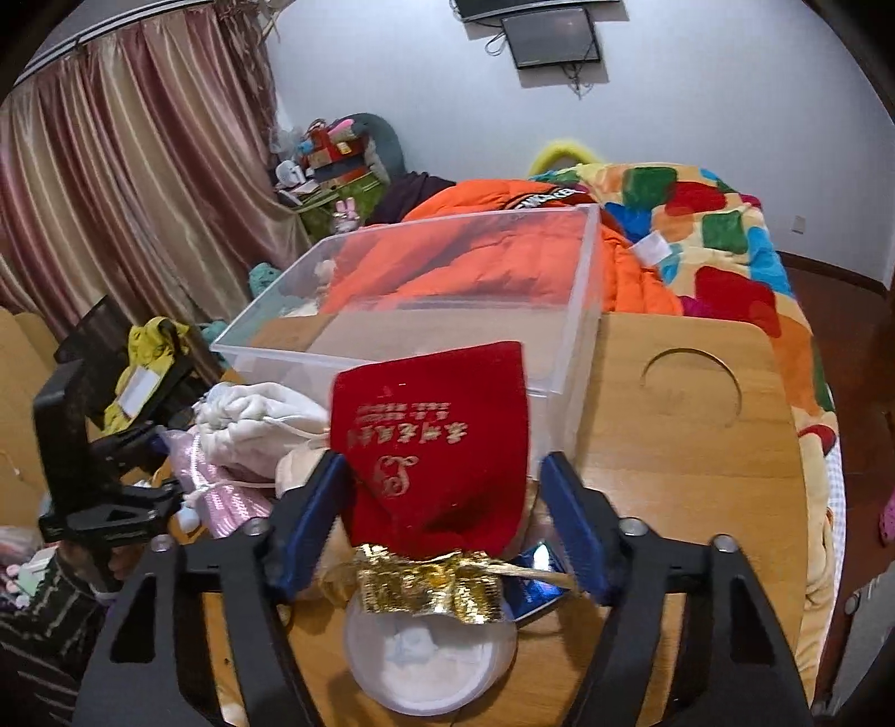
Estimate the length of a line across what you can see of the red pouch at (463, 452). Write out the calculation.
Real size ≈ 5.7 cm
Opposite edges: (350, 465), (528, 446)
Size in the image = sqrt((528 - 350)^2 + (465 - 446)^2) = 179 px
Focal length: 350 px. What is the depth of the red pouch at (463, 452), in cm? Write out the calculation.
Distance from the camera = focal length * real size / size in the image = 350 * 5.7 / 179 = 11.1 cm
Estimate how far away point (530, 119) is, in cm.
130.2
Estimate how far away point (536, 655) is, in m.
0.10
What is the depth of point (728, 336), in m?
0.18
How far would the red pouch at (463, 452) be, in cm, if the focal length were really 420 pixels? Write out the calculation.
Distance from the camera = focal length * real size / size in the image = 420 * 5.7 / 179 = 13.4 cm
